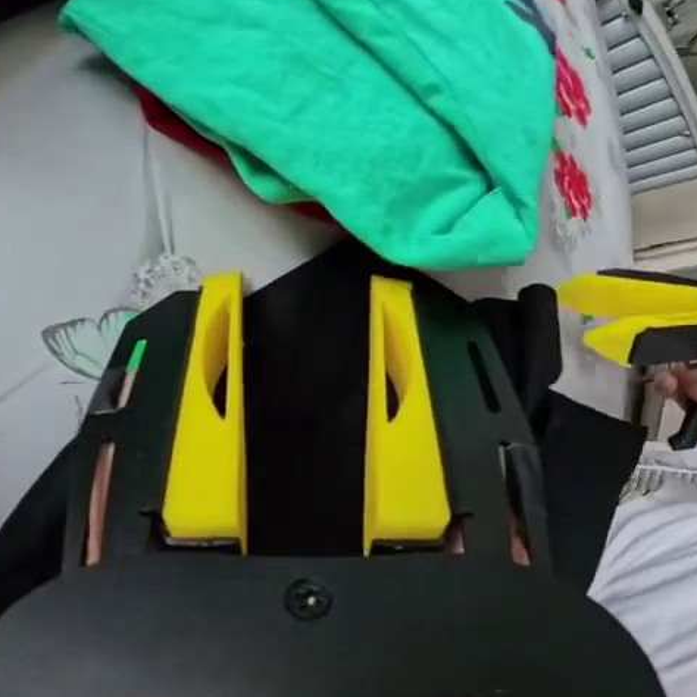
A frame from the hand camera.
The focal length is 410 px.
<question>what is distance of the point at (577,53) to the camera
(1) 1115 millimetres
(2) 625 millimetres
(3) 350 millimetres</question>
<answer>(3)</answer>
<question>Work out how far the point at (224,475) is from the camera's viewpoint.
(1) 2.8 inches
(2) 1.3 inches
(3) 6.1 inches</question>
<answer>(1)</answer>
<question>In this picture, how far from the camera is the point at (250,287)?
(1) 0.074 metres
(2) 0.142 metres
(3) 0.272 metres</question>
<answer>(2)</answer>
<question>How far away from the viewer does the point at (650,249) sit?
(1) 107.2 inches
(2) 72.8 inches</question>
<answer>(2)</answer>
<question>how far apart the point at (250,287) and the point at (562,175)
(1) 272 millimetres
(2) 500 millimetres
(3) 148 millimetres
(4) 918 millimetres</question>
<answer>(1)</answer>
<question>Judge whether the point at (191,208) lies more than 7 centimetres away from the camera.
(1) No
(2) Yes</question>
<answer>(2)</answer>
